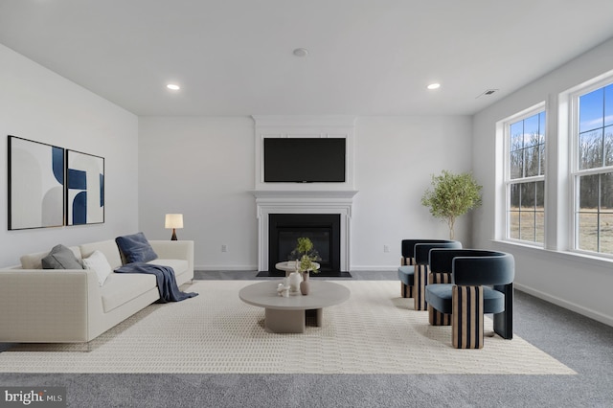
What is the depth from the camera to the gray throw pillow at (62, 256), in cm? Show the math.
Opposite edges: (41, 264), (83, 264)
Real span parallel to the image plane ≈ 38.5 cm
Span in pixels = 83 − 41 = 42 px
Focal length ≈ 320 px
Depth = focal length × real span ÷ span in pixels = 320 × 38.5 ÷ 42 = 293.3 cm
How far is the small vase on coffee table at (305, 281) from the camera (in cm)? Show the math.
Opposite edges: (304, 271), (304, 295)
Real span parallel to the image plane ≈ 24.1 cm
Span in pixels = 295 − 271 = 24 px
Depth = focal length × real span ÷ span in pixels = 320 × 24.1 ÷ 24 = 321.3 cm
